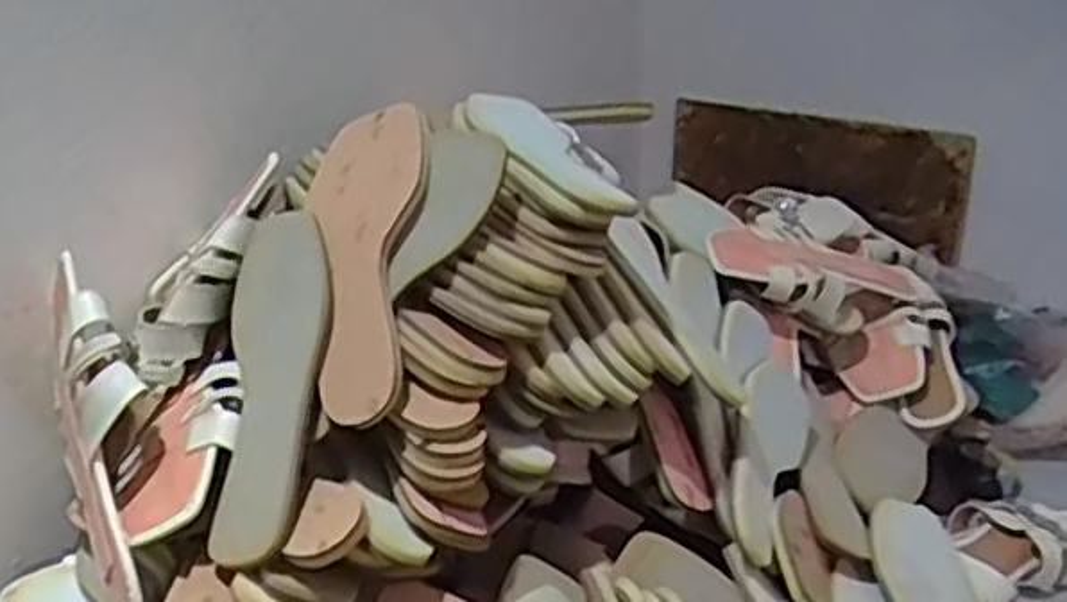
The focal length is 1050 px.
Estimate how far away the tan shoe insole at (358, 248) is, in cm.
68.8
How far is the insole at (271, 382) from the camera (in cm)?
66.0
